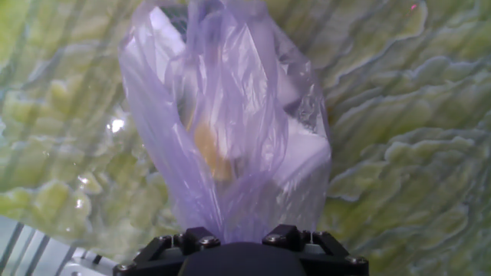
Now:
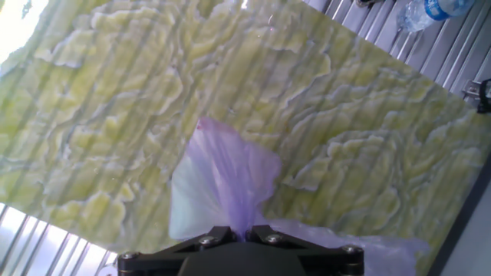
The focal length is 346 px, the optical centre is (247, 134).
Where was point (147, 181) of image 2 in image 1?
[119, 172]
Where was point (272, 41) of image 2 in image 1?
out of view
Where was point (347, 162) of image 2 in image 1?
[411, 169]
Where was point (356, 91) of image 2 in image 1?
[455, 69]
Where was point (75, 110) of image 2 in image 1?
[2, 68]
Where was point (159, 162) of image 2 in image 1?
[134, 150]
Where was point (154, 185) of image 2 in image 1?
[129, 178]
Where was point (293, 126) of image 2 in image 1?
[340, 115]
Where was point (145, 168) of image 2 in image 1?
[115, 155]
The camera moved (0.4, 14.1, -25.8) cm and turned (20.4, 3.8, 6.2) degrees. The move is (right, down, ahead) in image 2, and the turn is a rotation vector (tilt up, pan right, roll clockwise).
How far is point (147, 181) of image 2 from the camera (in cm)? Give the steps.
Match in image 1: (119, 172)
Lens distortion: small
With the camera's turn undone = (119, 172) rotated by (-20.4, -3.8, -6.2) degrees = (87, 329)
Parallax in y = 329 − 181 = 148 px
Pixels from centre = 329 − 134 = 195 px
Depth = (focal length × move down − pixels from centre × move ahead) / parallax = (346 × 14.1 − 195 × (-25.8)) / 148 = (4878.6 − (-5031)) / 148 = 9909.6 / 148 = 67.0 cm
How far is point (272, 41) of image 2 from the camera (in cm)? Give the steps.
Match in image 1: out of view, so can't triangulate
Depth ≈ 68.1 cm
